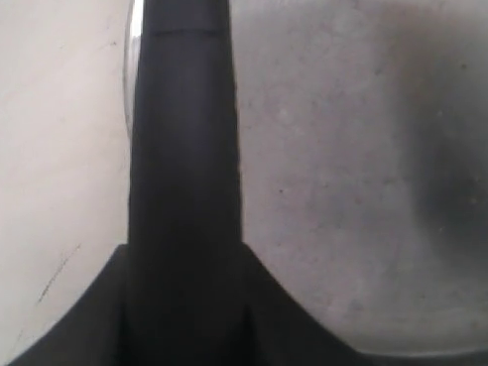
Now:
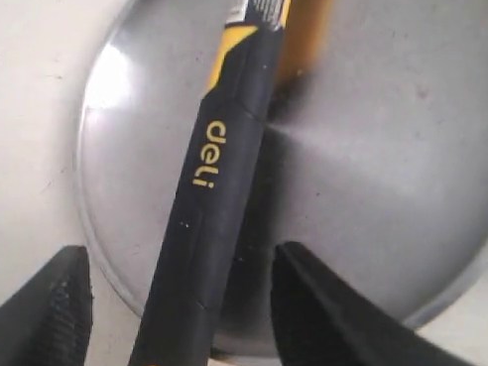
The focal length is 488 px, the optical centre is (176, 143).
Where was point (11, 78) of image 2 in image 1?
[74, 63]
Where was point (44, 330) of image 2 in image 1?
on the gripper
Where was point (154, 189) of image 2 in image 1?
hidden
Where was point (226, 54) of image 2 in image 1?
out of view
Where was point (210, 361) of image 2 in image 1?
out of view
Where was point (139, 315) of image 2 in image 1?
hidden
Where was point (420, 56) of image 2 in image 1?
out of view
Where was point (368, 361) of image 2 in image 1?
on the gripper
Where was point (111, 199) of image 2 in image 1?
hidden
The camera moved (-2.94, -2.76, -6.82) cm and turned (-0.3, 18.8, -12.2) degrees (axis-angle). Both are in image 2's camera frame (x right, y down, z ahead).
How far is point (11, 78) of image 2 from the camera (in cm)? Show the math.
In image 1: (74, 63)
Lens distortion: small
Without the rotation = (74, 63) rotated by (0.3, -18.8, 12.2) degrees = (-88, 9)
Shift in x = -88 - 11 = -99 px
Pixels from centre = -88 - 176 = -264 px
Depth = (focal length * move right - pixels from centre * move ahead) / shift = (488 * (-2.94) - (-264) * (-6.82)) / (-99) = (-1434.72 - 1800.48) / (-99) = -3235.2 / (-99) = 32.7 cm
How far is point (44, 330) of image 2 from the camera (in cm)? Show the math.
In image 1: it moves with the camera, so can't triangulate
Depth ≈ 8.3 cm
